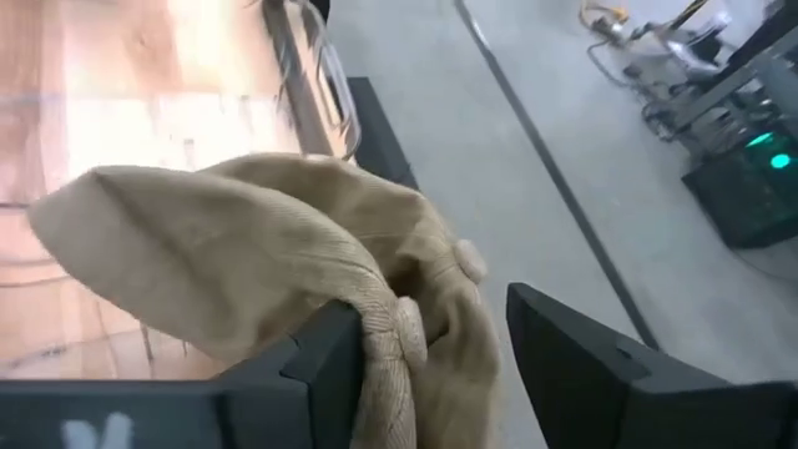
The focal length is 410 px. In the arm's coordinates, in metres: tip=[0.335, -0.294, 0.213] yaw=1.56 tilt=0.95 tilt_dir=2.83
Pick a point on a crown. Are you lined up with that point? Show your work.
Crown: pixel (398, 327)
Spot straight below the gripper: (440, 295)
Gap right in the picture ≈ -0.016 m
Gap up in the picture ≈ -0.013 m
Picture right, in the arm's axes = (cos(yaw), sin(yaw)) = (cos(1.56), sin(1.56)) = (0.011, 1.000)
Picture up, in the arm's axes = (-sin(yaw), cos(yaw)) = (-1.000, 0.011)
Move = gap right * picture right + gap up * picture up = -0.016 * (0.011, 1.000) + (-0.013) * (-1.000, 0.011) = (0.013, -0.016) m
New position = tip + move = (0.335, -0.294) + (0.013, -0.016) = (0.348, -0.310) m
Distance to move = sqrt(0.013^2 + (-0.016)^2) = 0.021 m
Lined up (within 0.02 m)? 0.021 >= 0.02, so no
